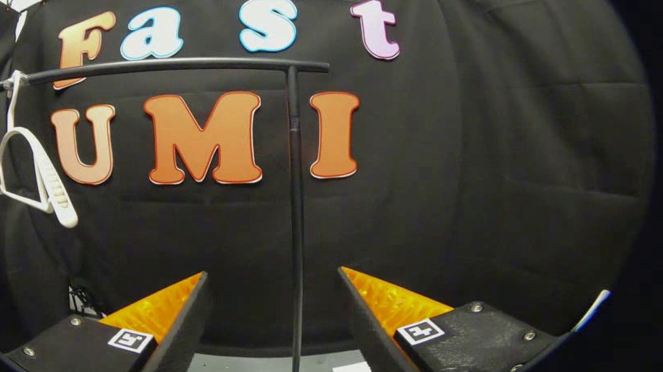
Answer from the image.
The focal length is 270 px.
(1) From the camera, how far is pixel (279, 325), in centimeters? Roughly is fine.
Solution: 99 cm
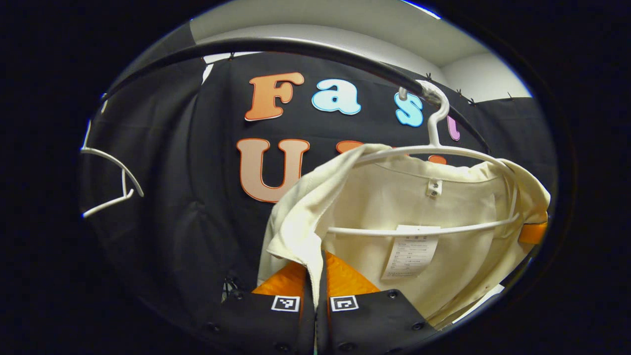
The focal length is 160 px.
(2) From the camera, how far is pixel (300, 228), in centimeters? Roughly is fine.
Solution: 12 cm
